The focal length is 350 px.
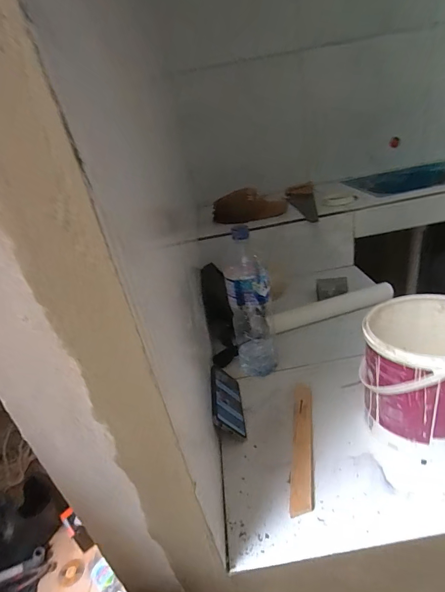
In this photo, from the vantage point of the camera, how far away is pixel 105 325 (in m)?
0.258

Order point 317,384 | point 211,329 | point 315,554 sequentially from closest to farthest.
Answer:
1. point 315,554
2. point 317,384
3. point 211,329

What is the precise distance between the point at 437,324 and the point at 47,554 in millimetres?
1435

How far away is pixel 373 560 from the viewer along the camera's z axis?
1.374 ft

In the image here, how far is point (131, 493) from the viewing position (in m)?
0.336

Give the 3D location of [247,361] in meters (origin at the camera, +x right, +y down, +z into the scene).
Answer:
(0.056, 0.146, 0.748)

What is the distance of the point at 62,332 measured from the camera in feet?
0.855

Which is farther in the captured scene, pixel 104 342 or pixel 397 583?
pixel 397 583

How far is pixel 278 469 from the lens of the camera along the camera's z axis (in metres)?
0.527

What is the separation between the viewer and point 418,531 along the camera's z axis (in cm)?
40.9

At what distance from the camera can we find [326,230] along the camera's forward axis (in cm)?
118.8

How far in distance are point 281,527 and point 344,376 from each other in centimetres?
33.6

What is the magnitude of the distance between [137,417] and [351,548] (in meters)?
0.334

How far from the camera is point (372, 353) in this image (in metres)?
0.490

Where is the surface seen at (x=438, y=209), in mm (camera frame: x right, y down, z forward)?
(729, -283, 1184)

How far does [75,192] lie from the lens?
22.0cm

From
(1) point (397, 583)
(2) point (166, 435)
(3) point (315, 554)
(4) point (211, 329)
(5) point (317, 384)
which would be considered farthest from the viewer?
(4) point (211, 329)

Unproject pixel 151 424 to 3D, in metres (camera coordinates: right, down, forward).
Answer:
(-0.060, 0.111, 0.294)

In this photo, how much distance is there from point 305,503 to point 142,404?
31.4 cm

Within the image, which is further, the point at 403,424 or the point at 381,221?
the point at 381,221

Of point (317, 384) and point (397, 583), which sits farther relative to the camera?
point (317, 384)

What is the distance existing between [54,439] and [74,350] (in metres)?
0.098

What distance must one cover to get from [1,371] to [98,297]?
0.348 feet
